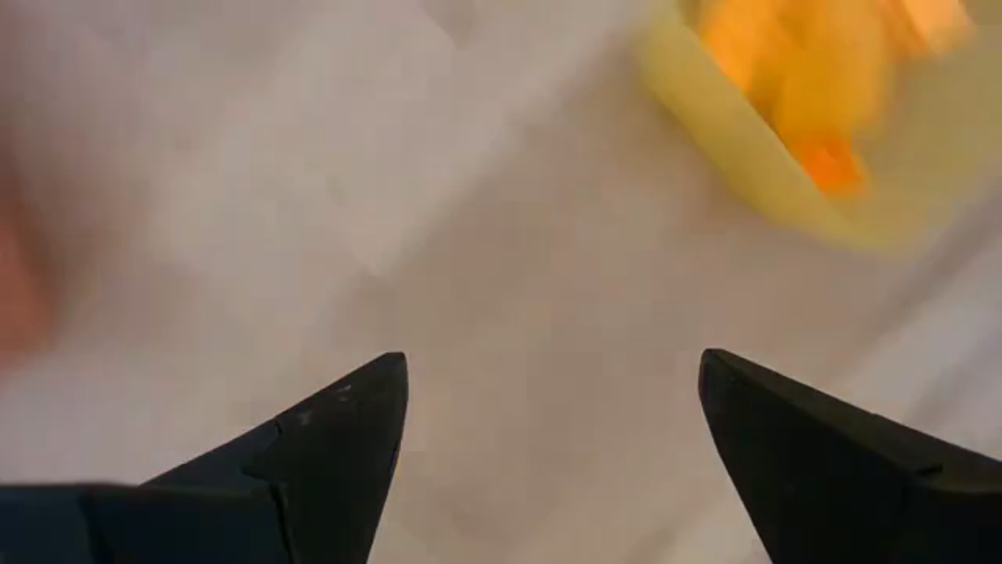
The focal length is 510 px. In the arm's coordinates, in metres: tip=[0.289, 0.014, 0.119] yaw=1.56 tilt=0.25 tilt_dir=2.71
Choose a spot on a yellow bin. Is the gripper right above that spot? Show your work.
Yellow bin: at (933, 157)
Going straight down, the gripper lands at: (499, 297)
Offset right in the image ≈ 0.204 m
Offset up in the image ≈ 0.065 m
Image right, in the arm's axes = (cos(yaw), sin(yaw)) = (cos(1.56), sin(1.56)) = (0.011, 1.000)
Image up, in the arm's axes = (-sin(yaw), cos(yaw)) = (-1.000, 0.011)
Move = offset right × image right + offset up × image up = 0.204 × (0.011, 1.000) + 0.065 × (-1.000, 0.011) = (-0.063, 0.205) m
New position = tip + move = (0.289, 0.014) + (-0.063, 0.205) = (0.226, 0.219) m
Length of the move = √((-0.063)² + 0.205²) = 0.214 m
Lined up (within 0.02 m)? 0.214 ≥ 0.02, so no
